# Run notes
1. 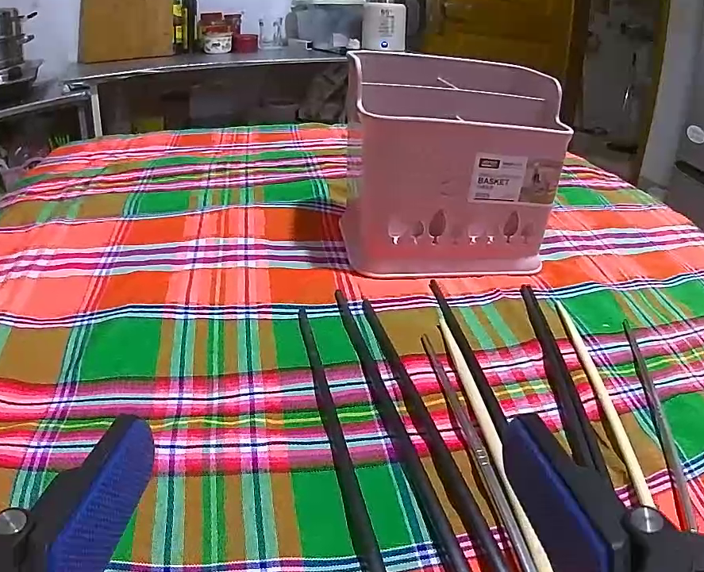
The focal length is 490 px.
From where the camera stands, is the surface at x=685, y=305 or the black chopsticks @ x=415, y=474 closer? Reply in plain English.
Checking the surface at x=685, y=305 against the black chopsticks @ x=415, y=474, the one with less depth is the black chopsticks @ x=415, y=474.
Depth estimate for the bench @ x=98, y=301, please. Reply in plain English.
The camera depth at the bench @ x=98, y=301 is 276 millimetres.
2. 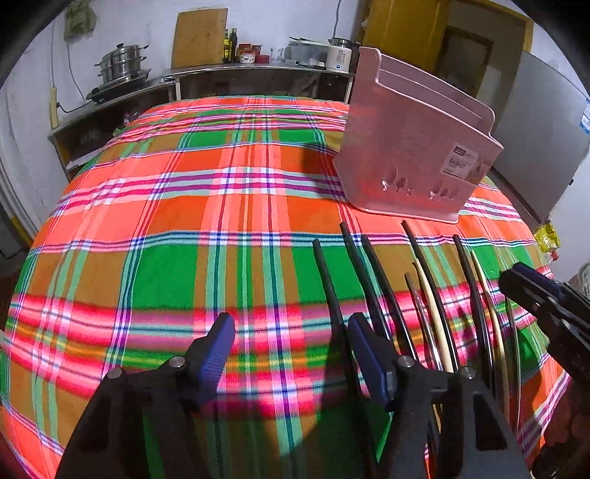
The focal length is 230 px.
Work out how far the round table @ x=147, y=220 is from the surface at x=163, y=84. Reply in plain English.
The vector from the round table @ x=147, y=220 to the surface at x=163, y=84 has a length of 1058 millimetres.
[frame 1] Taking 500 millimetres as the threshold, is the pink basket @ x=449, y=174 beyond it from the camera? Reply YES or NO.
NO
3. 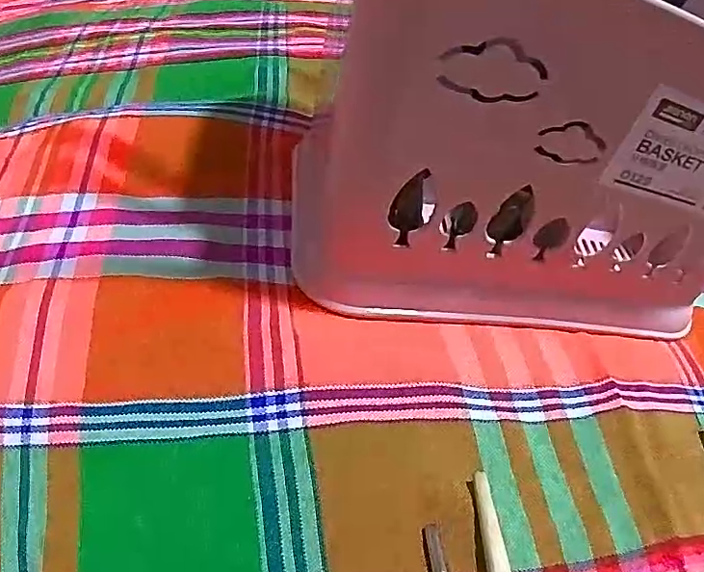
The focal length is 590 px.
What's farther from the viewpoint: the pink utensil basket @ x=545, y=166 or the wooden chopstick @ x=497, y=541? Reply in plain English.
Between the pink utensil basket @ x=545, y=166 and the wooden chopstick @ x=497, y=541, the one lying at greater depth is the pink utensil basket.
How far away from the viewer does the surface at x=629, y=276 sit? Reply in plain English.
The distance from the camera to the surface at x=629, y=276 is 178 millimetres.
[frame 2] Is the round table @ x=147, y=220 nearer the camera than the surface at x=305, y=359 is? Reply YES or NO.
NO
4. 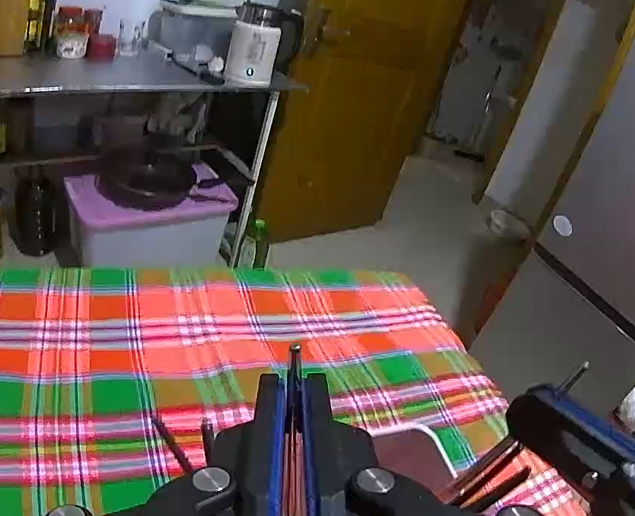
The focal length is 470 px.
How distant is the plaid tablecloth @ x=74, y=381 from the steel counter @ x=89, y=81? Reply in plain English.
Straight-line distance, the steel counter @ x=89, y=81 to the plaid tablecloth @ x=74, y=381: 939 millimetres.
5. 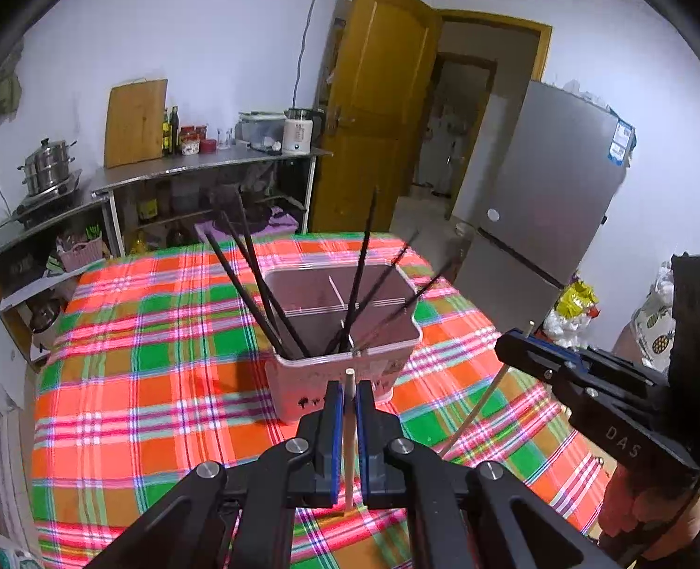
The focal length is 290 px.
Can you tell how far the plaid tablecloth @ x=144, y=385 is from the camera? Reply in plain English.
Measured from the camera, the plaid tablecloth @ x=144, y=385 is 268 millimetres away.
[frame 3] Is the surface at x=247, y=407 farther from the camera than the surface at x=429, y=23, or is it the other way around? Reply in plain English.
Between the surface at x=429, y=23 and the surface at x=247, y=407, the one that lies farther from the camera is the surface at x=247, y=407.
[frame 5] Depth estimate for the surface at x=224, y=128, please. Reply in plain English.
The distance between the lens and the surface at x=224, y=128 is 1363 millimetres.
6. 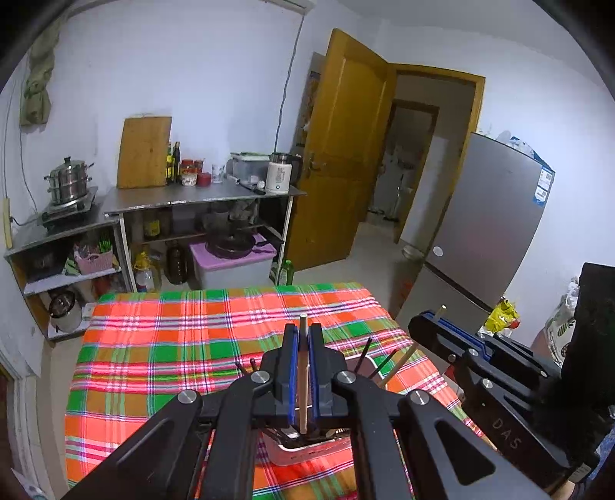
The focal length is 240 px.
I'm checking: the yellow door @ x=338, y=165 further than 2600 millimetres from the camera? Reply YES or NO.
NO
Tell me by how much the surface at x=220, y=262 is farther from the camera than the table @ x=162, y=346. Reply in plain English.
The front-to-back separation from the table @ x=162, y=346 back to the surface at x=220, y=262 is 975 millimetres.
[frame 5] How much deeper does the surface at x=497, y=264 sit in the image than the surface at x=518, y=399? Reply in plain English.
The depth offset of the surface at x=497, y=264 relative to the surface at x=518, y=399 is 832 millimetres.
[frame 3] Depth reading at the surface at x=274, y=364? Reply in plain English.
The distance between the lens and the surface at x=274, y=364 is 154 millimetres.
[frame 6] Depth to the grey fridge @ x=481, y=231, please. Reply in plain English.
The z-distance from the camera to the grey fridge @ x=481, y=231 is 910 millimetres.
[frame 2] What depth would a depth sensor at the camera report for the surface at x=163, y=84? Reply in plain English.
The z-distance from the camera to the surface at x=163, y=84 is 686 millimetres.
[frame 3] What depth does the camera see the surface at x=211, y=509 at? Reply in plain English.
The distance from the camera to the surface at x=211, y=509 is 124 millimetres.
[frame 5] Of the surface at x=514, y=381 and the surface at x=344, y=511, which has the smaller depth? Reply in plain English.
Of the surface at x=514, y=381 and the surface at x=344, y=511, the lower depth value goes to the surface at x=344, y=511.
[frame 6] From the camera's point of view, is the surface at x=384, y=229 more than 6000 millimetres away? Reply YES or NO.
NO
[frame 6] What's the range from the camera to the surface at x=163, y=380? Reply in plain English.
Seen from the camera, the surface at x=163, y=380 lies at a depth of 321 millimetres.
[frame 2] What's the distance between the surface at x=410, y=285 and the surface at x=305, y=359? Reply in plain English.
Taking depth into account, the surface at x=410, y=285 and the surface at x=305, y=359 are 94 millimetres apart.
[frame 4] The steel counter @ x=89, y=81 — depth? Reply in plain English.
The camera sees the steel counter @ x=89, y=81 at a depth of 1035 millimetres.
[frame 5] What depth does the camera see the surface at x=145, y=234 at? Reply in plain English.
Relative to the camera, the surface at x=145, y=234 sits at a depth of 1284 millimetres.
